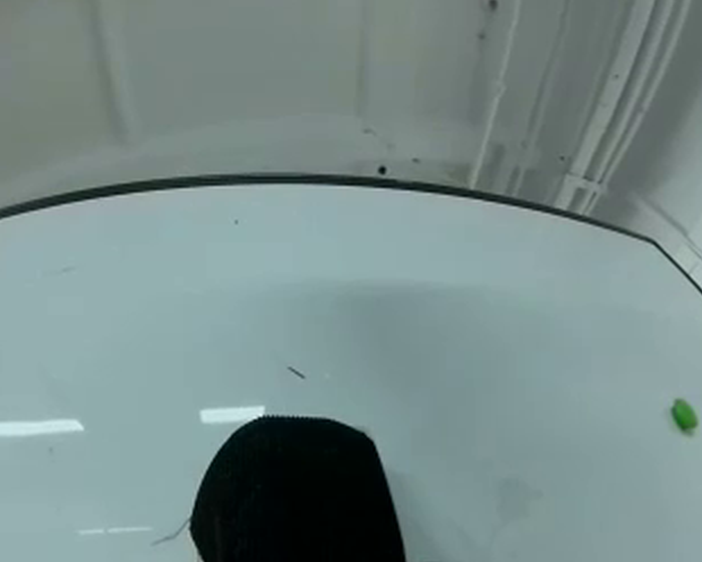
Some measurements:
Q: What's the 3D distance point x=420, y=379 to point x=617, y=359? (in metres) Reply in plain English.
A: 0.191 metres or so.
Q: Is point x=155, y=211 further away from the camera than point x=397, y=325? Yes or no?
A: Yes
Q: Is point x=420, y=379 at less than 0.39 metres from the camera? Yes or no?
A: Yes
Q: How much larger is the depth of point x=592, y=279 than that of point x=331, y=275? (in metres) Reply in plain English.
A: Around 0.102 metres, I think.
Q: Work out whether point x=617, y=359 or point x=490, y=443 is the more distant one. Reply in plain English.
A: Looks like point x=617, y=359.
